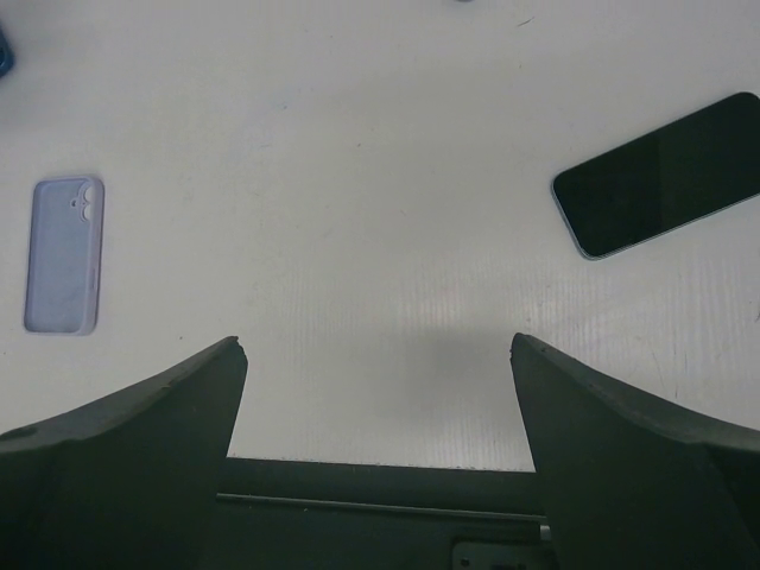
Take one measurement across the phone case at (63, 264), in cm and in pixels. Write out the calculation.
Physical size ≈ 15.4 cm
Endpoints: (59, 333), (70, 178)
Apparent size = √((70 − 59)² + (333 − 178)²) = 155 px
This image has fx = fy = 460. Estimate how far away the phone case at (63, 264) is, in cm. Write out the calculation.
Depth = focal length × physical size ÷ apparent size = 460 × 15.4 ÷ 155 = 45.7 cm
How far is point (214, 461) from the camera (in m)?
0.12
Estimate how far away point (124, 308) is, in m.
0.42
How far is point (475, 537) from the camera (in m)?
0.34
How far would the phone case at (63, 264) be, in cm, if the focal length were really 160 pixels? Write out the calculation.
Depth = focal length × physical size ÷ apparent size = 160 × 15.4 ÷ 155 = 15.9 cm
